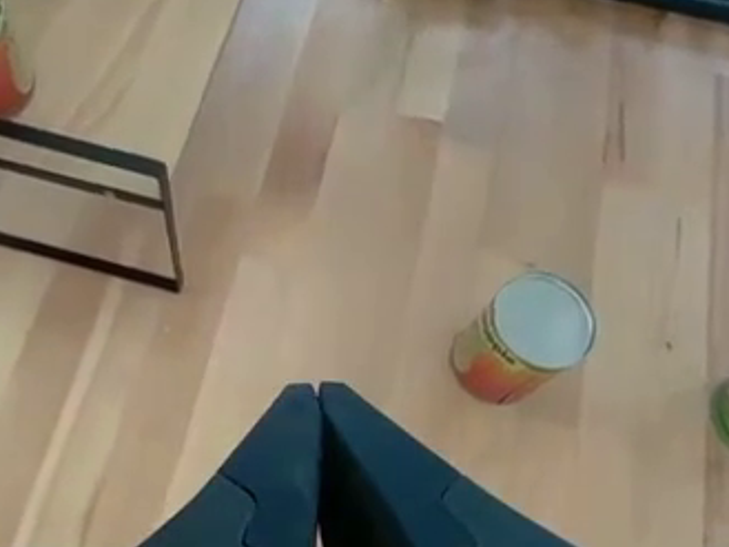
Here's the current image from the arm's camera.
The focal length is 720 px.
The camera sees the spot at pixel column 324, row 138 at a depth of 25.1 inches.
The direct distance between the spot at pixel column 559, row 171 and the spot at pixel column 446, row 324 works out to 7.2 inches.
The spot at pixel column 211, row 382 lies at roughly 20.9 inches from the camera.
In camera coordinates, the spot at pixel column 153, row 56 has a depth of 18.4 inches.
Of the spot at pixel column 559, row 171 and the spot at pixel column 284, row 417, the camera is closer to the spot at pixel column 284, row 417.
